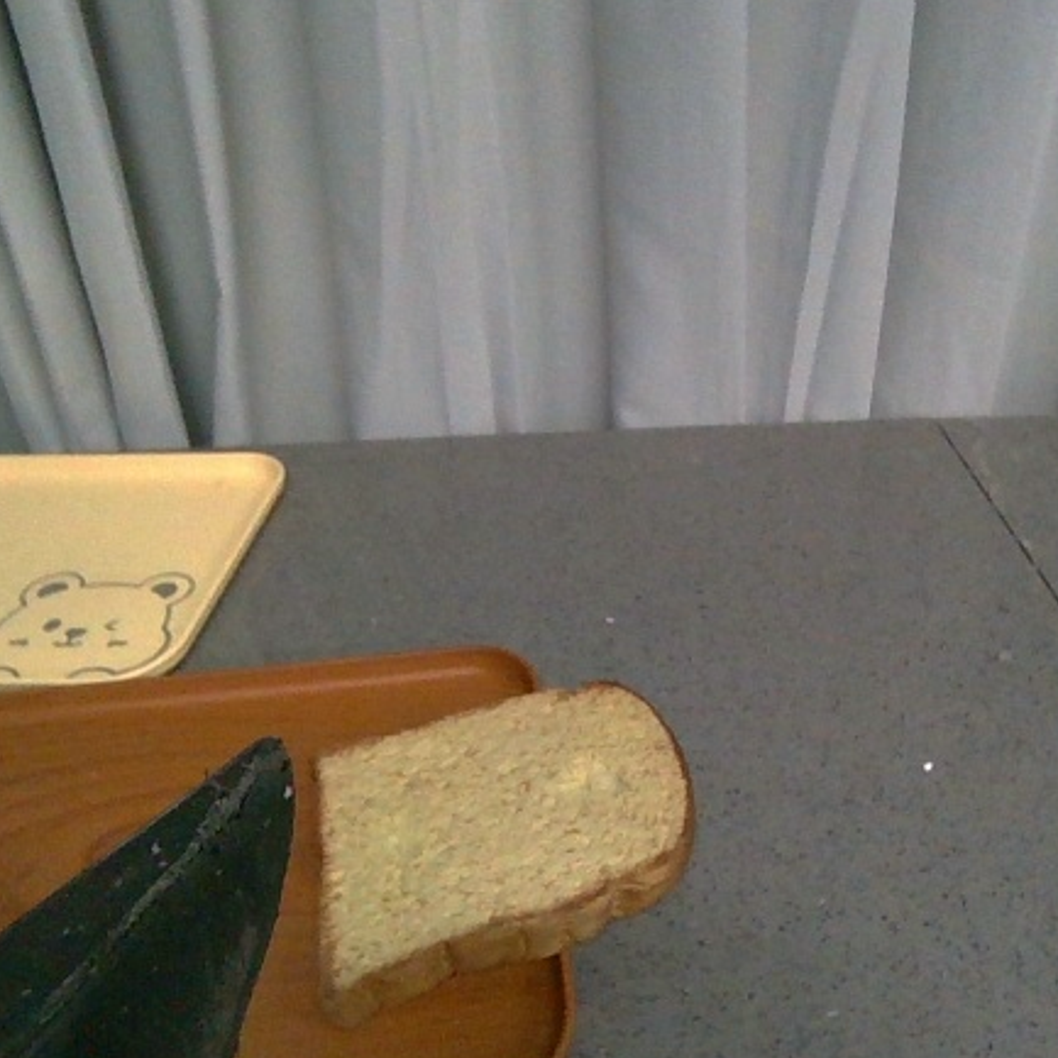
i wonder if the slice is wider than 8 centimeters
(yes/no)

yes

camera to the slice distance pls
No need to be exact.

36 centimeters

